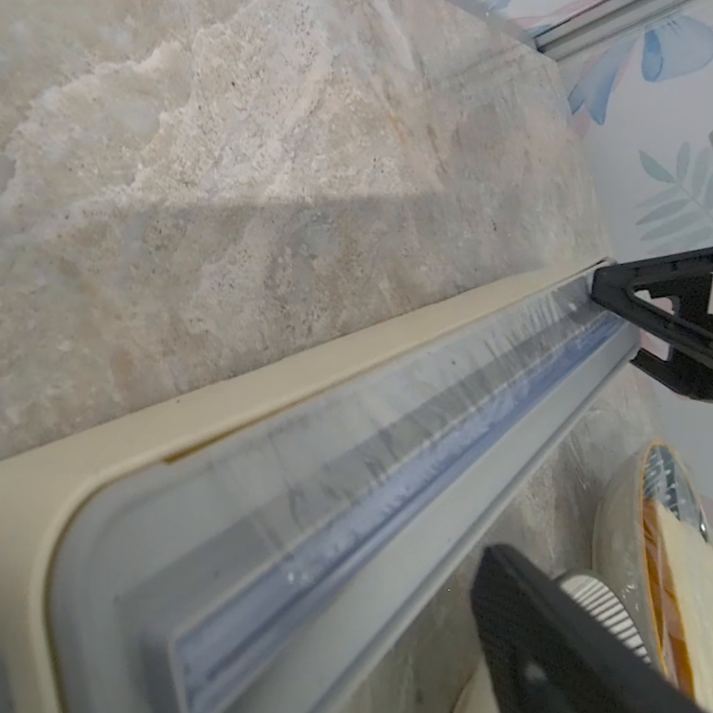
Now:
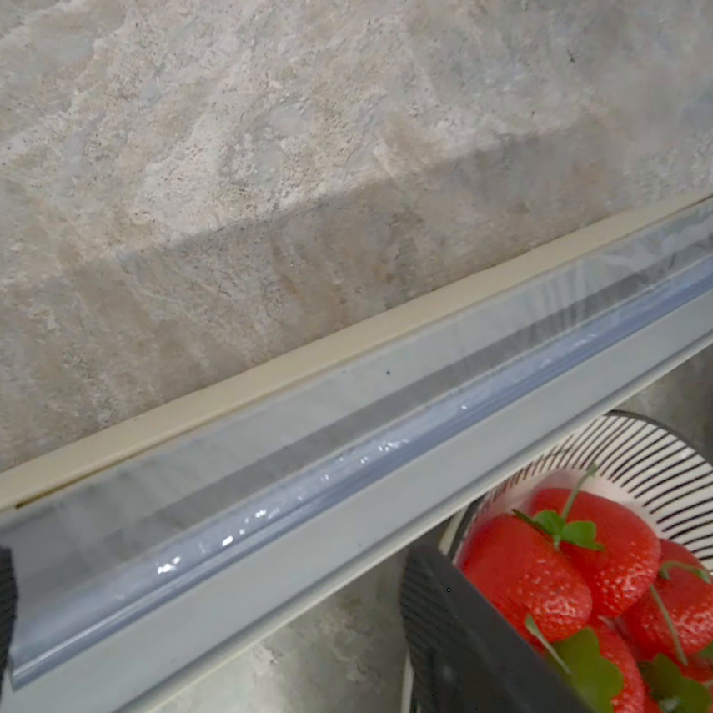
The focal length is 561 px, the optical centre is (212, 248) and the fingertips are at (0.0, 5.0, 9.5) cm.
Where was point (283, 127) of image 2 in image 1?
[316, 246]
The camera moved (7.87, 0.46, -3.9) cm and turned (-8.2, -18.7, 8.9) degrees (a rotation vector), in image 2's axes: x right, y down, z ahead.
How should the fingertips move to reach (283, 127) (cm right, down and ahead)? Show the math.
Same point in image 1: (316, 246)
Lens distortion: small
Corrected for the turn = (316, 246) rotated by (8.2, 18.7, -8.9) degrees = (519, 125)
Shift in x = 519 − 283 = 236 px
Pixels from centre = 519 − 212 = 307 px
Depth = (focal length × move right − pixels from centre × move ahead) / shift = (561 × 7.87 − 307 × (-3.9)) / 236 = (4415.07 − (-1197.3)) / 236 = 5612.37 / 236 = 23.8 cm
Right of the camera ≈ 3.1 cm
Down from the camera ≈ -4.8 cm
Offset = (right, down, depth) − fingertips = (3.1, -4.8, 23.8) − (0.0, 5.0, 9.5) = (3.1, -9.8, 14.3) cm
Is that point where the fingertips would close? no
